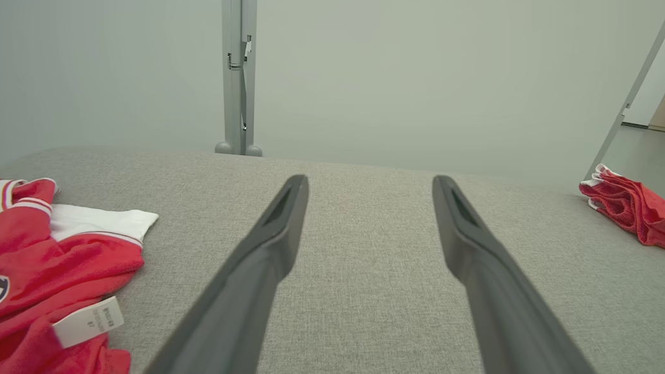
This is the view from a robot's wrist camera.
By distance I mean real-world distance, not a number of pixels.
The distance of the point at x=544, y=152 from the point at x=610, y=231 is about forty-six centimetres.
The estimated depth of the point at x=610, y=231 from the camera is thirty-nine centimetres.
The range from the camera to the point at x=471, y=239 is eight centimetres.
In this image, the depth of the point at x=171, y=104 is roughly seventy centimetres.
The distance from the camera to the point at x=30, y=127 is seventy centimetres.
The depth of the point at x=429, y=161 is eighty centimetres.
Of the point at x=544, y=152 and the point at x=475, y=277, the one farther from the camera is the point at x=544, y=152.
